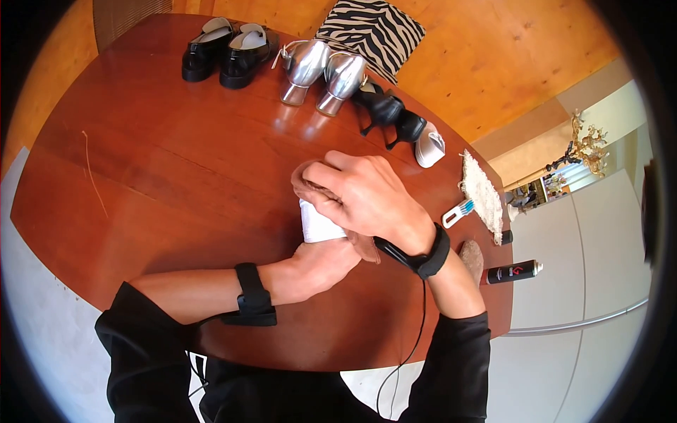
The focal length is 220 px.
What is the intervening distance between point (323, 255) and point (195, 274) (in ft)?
0.466

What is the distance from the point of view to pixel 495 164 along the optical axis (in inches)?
49.37

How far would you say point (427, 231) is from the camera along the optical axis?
0.658 feet

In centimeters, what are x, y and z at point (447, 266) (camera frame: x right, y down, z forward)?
(13.2, 5.8, 20.9)

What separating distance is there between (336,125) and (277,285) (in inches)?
13.66

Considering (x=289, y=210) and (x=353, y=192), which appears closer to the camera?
(x=353, y=192)

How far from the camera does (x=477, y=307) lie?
8.56 inches

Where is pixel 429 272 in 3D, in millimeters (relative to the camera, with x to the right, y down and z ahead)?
(103, 59, 198)

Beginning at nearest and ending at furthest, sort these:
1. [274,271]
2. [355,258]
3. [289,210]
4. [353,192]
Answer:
[353,192], [274,271], [355,258], [289,210]

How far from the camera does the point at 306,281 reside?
0.730 ft

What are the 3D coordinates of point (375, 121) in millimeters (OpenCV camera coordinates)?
(90, -178, 383)

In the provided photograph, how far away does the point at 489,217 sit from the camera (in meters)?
0.604

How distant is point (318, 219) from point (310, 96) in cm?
30.6

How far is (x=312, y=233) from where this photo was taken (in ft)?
0.810

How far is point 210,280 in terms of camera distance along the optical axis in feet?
0.616

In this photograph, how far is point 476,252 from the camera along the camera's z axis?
18.62 inches

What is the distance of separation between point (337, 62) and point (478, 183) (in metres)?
0.615

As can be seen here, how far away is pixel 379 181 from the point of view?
18.9 centimetres

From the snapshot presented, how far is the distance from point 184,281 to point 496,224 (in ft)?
2.904

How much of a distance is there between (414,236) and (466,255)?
38.5 centimetres

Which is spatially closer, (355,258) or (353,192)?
(353,192)

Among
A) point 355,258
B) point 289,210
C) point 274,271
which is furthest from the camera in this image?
point 289,210
